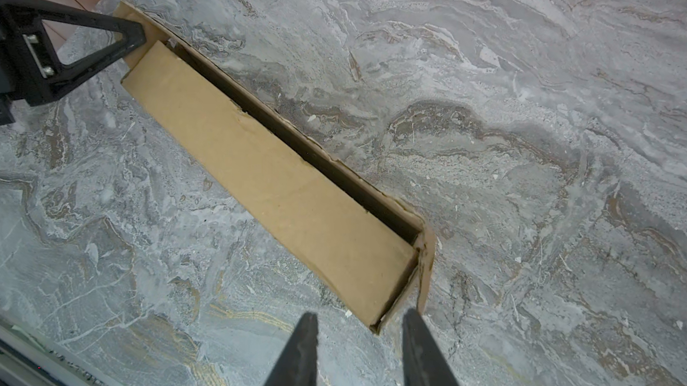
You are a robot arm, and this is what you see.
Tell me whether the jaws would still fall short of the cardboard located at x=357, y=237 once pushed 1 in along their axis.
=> yes
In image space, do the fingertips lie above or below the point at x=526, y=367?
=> above
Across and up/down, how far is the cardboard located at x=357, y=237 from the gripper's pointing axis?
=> 0.1 in to the right / 1.6 in down
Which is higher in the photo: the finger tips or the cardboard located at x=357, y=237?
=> the cardboard located at x=357, y=237
